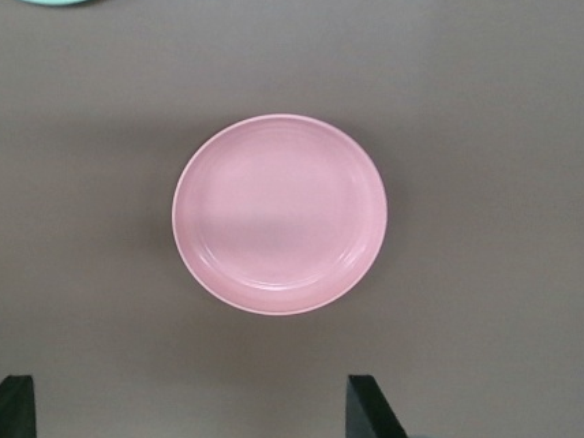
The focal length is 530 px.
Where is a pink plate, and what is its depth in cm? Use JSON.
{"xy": [280, 208], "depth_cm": 51.2}
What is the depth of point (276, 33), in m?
0.47
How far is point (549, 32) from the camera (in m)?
0.46
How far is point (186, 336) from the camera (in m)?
0.56
